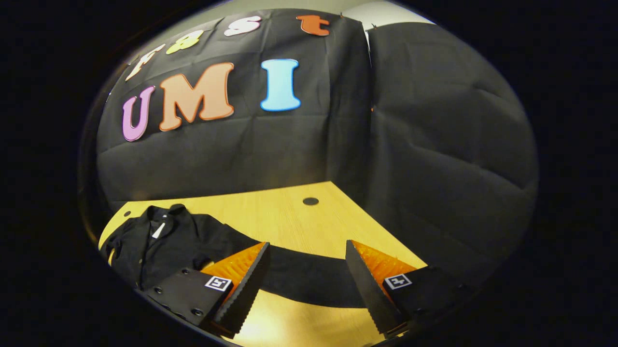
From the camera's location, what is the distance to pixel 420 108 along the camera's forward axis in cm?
48.5

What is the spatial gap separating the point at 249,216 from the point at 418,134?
2.564ft

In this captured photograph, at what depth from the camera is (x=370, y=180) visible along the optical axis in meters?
0.901

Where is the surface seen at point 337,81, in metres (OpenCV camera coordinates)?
(0.153, -0.578, 0.587)

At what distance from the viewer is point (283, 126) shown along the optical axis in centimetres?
60.0

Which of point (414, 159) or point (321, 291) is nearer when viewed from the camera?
point (321, 291)

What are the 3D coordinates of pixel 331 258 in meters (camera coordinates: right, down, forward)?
(0.053, 0.156, 0.282)

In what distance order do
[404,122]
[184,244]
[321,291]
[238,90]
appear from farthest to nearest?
[404,122] > [238,90] > [184,244] > [321,291]

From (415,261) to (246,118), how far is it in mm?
743

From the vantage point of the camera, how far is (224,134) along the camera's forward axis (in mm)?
543

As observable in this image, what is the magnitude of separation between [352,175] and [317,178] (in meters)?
0.214

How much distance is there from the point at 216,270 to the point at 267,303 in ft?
0.571

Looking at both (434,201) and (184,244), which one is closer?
(184,244)

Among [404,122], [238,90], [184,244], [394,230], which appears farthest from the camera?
[394,230]

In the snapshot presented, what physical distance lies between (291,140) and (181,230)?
0.546 metres

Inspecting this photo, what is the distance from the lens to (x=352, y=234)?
0.352m

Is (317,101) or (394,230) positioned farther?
(394,230)

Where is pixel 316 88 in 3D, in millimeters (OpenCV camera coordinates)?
(51, -503, 574)

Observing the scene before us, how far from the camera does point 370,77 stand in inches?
24.87

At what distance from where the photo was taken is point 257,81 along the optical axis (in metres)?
0.498

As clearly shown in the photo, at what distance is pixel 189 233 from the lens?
30.0cm

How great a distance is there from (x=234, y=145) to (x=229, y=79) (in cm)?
34.1

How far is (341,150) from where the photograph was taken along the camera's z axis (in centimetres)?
72.8
